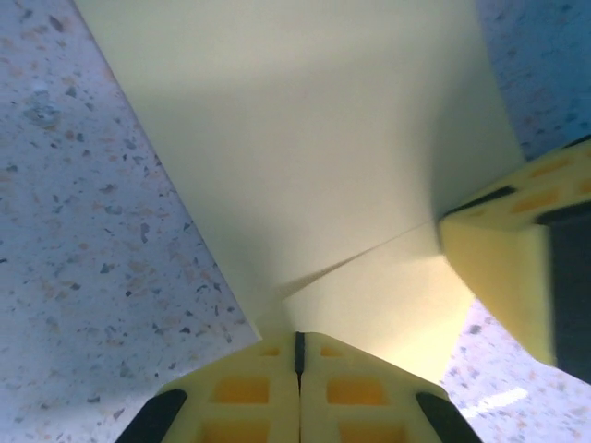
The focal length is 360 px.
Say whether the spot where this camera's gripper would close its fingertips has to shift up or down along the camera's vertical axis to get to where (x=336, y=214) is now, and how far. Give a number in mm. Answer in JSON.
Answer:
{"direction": "up", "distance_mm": 36}

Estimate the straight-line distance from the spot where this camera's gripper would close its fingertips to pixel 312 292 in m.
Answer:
0.02

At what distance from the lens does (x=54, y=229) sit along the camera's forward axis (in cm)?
8.9

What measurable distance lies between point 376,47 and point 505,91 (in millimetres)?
42

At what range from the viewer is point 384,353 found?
11.1cm

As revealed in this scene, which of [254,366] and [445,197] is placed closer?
[254,366]

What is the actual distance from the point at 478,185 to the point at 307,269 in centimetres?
5.8

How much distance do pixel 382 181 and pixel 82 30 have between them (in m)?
0.08

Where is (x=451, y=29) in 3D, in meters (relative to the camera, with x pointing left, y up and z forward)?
(-0.043, 0.053, 0.099)

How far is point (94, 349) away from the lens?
95 millimetres

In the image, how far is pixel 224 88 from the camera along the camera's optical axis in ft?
0.30

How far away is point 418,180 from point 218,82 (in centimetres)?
6.1

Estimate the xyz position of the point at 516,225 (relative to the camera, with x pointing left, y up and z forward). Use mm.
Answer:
(-45, -1, 73)

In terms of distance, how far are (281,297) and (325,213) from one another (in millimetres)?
27

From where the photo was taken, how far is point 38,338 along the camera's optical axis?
92 mm

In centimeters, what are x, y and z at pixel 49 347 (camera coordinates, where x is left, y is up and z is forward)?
(6.4, -3.3, 9.3)

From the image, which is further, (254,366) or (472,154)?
(472,154)

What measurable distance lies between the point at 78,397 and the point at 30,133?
7.0 cm

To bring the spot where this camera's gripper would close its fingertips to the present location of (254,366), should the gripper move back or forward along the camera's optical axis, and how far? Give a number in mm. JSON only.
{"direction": "back", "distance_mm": 21}

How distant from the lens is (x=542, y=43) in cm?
10.5

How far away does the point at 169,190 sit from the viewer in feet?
0.30

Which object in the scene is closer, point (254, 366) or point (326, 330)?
point (254, 366)

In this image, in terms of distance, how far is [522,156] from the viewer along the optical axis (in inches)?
4.33

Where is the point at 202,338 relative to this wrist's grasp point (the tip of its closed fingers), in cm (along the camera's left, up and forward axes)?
(2.7, 0.1, 0.7)

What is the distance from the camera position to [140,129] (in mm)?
89
